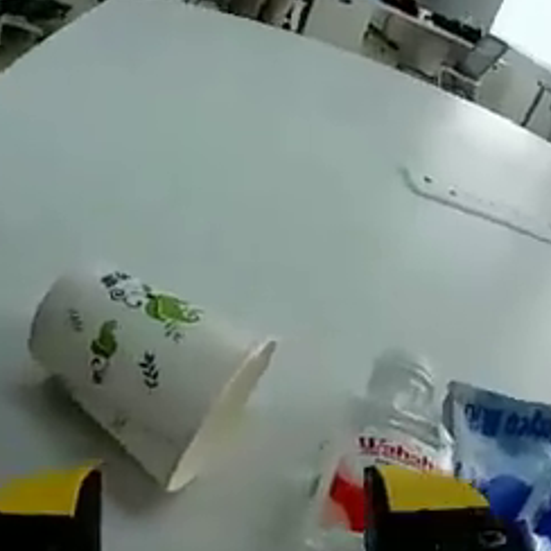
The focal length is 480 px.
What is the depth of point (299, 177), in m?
0.414
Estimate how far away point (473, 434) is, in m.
0.223
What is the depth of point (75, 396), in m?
0.169
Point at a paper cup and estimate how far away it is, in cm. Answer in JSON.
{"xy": [145, 357], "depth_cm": 15.5}
